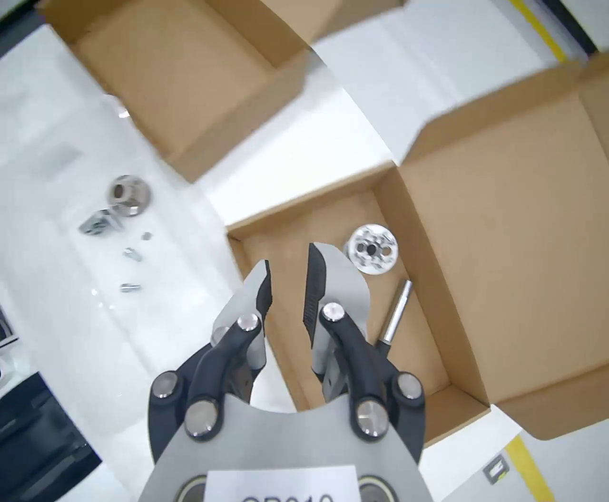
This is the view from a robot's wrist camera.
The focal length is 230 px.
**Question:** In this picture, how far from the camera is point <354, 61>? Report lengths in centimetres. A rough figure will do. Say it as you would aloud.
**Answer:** Seventy-eight centimetres.

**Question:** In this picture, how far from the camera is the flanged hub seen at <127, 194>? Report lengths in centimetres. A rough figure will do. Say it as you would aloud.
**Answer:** Twenty-nine centimetres.

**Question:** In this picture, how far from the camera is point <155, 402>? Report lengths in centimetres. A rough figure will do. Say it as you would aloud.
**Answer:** Six centimetres.

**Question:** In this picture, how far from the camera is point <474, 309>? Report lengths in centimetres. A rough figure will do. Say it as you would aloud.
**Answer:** Twenty-six centimetres.

